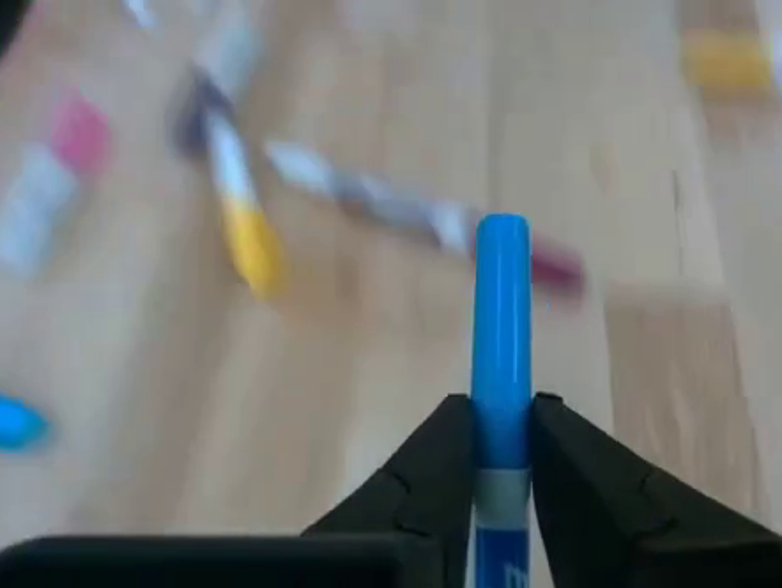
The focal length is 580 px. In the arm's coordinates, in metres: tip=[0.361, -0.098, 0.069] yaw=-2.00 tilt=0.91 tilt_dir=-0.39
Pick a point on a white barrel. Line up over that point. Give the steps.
White barrel: pixel (499, 479)
Where the gripper would land: (504, 424)
Error right in the image ≈ -0.002 m
Error up in the image ≈ -0.013 m
Image right, in the arm's axes = (cos(yaw), sin(yaw)) = (cos(-2.00), sin(-2.00)) = (-0.416, -0.909)
Image up, in the arm's axes = (-sin(yaw), cos(yaw)) = (0.909, -0.416)
Move = error right · image right + error up · image up = -0.002 · (-0.416, -0.909) + (-0.013) · (0.909, -0.416) = (-0.011, 0.007) m
Goal = tip + move = (0.361, -0.098) + (-0.011, 0.007) = (0.350, -0.091) m
Distance to move = √((-0.011)² + 0.007²) = 0.013 m
Lined up before the move (within 0.02 m)? 0.013 < 0.02, so yes
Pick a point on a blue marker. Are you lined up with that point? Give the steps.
Blue marker: pixel (499, 303)
Where the gripper would land: (504, 424)
Error right in the image ≈ 0.000 m
Error up in the image ≈ 0.017 m
Image right, in the arm's axes = (cos(yaw), sin(yaw)) = (cos(-2.00), sin(-2.00)) = (-0.416, -0.909)
Image up, in the arm's axes = (-sin(yaw), cos(yaw)) = (0.909, -0.416)
Move = error right · image right + error up · image up = 0.000 · (-0.416, -0.909) + 0.017 · (0.909, -0.416) = (0.015, -0.007) m
Goal = tip + move = (0.361, -0.098) + (0.015, -0.007) = (0.376, -0.105) m
Distance to move = √(0.015² + (-0.007)²) = 0.017 m
Lined up (within 0.02 m)? 0.017 < 0.02, so yes
